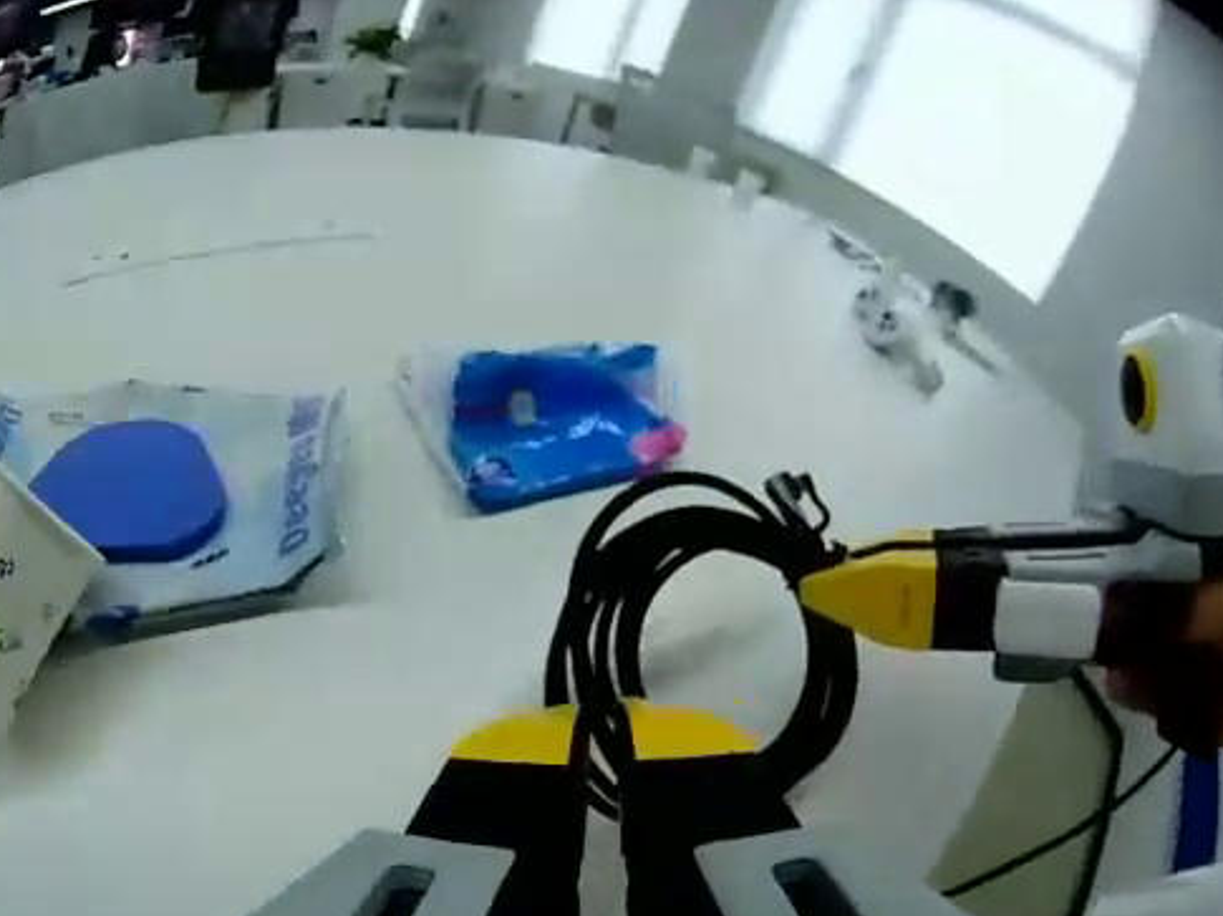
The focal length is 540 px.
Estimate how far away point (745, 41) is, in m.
1.97
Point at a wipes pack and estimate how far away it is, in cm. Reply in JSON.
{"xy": [155, 503], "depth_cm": 16.3}
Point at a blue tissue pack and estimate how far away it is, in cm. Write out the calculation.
Location: (545, 417)
Endpoints: (541, 348), (575, 493)
Apparent span = √((575 - 541)² + (493 - 348)²) = 149 px
Actual span ≈ 7.6 cm
Distance from the camera = focal length · actual span / apparent span = 540 · 7.6 / 149 = 27.5 cm
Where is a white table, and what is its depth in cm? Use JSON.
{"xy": [382, 235], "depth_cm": 41.6}
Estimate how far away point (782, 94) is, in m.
1.95
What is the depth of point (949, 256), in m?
1.61
